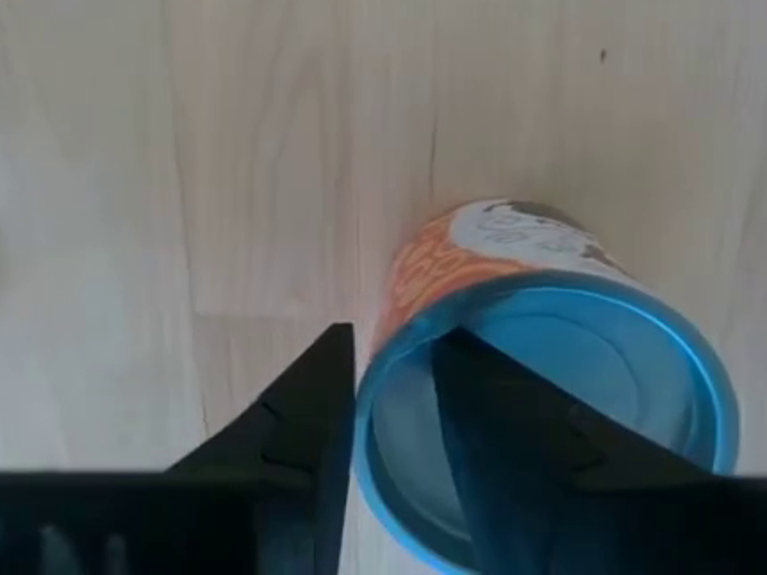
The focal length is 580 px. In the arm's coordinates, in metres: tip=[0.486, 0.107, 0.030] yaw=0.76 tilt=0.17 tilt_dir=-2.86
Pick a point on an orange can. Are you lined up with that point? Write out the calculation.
Orange can: at (521, 318)
Going straight down, the gripper lands at: (396, 351)
Gap right in the picture ≈ 0.022 m
Gap up in the picture ≈ 0.008 m
Picture right, in the arm's axes = (cos(yaw), sin(yaw)) = (cos(0.76), sin(0.76)) = (0.725, 0.689)
Picture up, in the arm's axes = (-sin(yaw), cos(yaw)) = (-0.689, 0.725)
Move = gap right × picture right + gap up × picture up = 0.022 × (0.725, 0.689) + 0.008 × (-0.689, 0.725) = (0.010, 0.021) m
Target = tip + move = (0.486, 0.107) + (0.010, 0.021) = (0.496, 0.128) m
Length of the move = √(0.010² + 0.021²) = 0.023 m
Lined up (within 0.02 m)? 0.023 ≥ 0.02, so no
